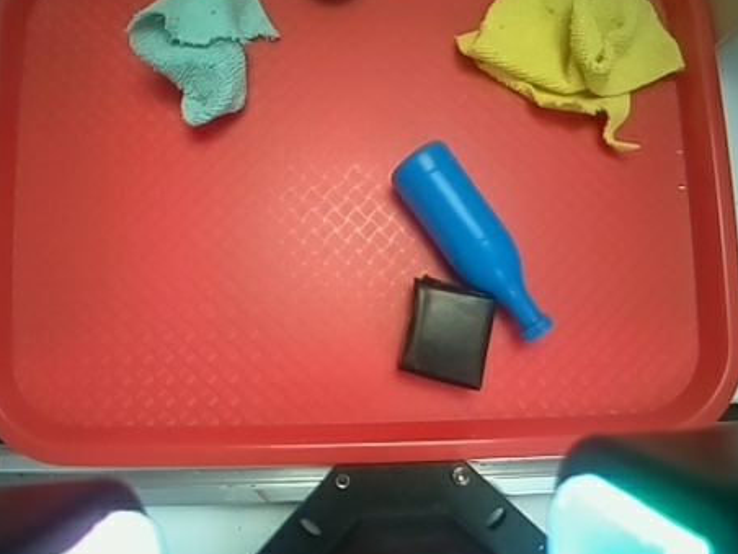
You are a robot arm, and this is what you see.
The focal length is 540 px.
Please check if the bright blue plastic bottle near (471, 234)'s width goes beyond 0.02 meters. Yes.
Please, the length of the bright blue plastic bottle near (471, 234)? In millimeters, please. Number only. 111
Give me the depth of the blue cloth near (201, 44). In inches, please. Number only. 10.4
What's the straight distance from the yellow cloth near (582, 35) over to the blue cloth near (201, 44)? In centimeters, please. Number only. 19.6
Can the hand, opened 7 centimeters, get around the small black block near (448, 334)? Yes.
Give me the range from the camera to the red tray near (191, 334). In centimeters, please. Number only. 28.2
